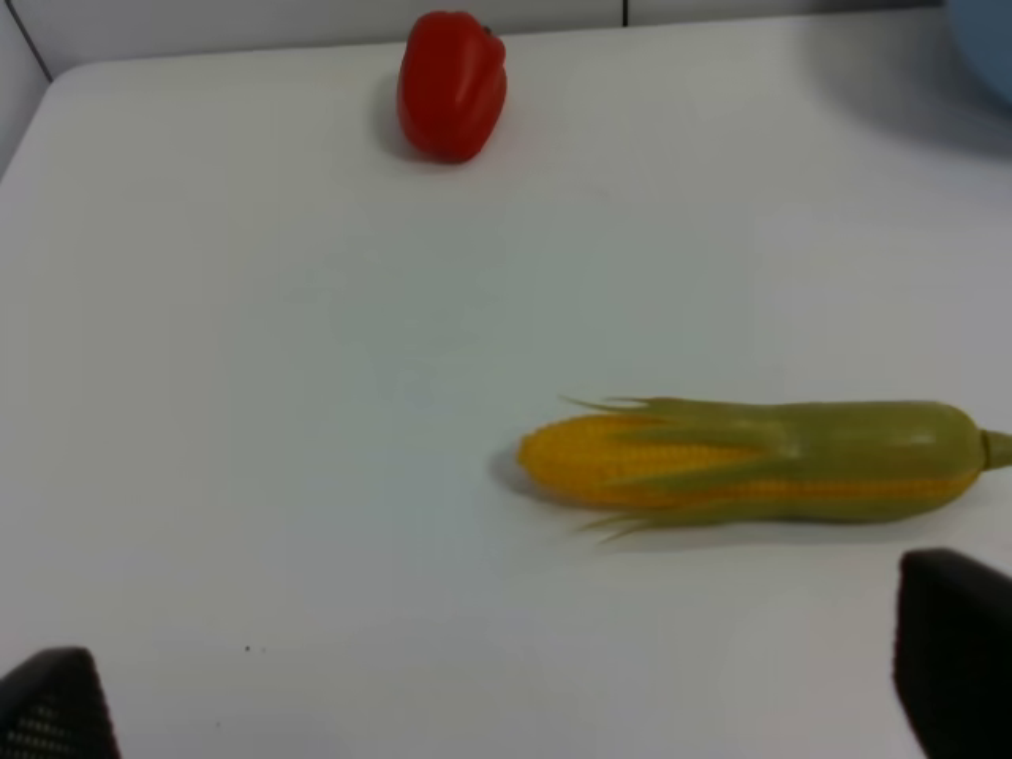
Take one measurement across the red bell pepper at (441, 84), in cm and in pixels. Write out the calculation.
Real span ≈ 5.3 cm
Opposite edges: (399, 77), (505, 95)
Span in the image = √((505 − 399)² + (95 − 77)²) = 108 px
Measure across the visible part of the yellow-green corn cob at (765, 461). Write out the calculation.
Real span ≈ 3.9 cm
Opposite edges: (765, 407), (765, 519)
Span in the image = 519 − 407 = 112 px
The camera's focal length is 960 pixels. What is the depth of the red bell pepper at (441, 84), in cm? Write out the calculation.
Distance = focal length × real span ÷ span in the image = 960 × 5.3 ÷ 108 = 47.1 cm
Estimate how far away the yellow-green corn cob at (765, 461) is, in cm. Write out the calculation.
Distance = focal length × real span ÷ span in the image = 960 × 3.9 ÷ 112 = 33.4 cm
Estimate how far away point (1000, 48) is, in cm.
44.3
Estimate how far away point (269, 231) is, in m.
0.461
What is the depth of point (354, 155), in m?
0.495
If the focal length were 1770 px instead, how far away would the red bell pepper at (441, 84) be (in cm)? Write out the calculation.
Distance = focal length × real span ÷ span in the image = 1770 × 5.3 ÷ 108 = 86.9 cm
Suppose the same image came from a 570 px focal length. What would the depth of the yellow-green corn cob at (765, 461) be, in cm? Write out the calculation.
Distance = focal length × real span ÷ span in the image = 570 × 3.9 ÷ 112 = 19.8 cm
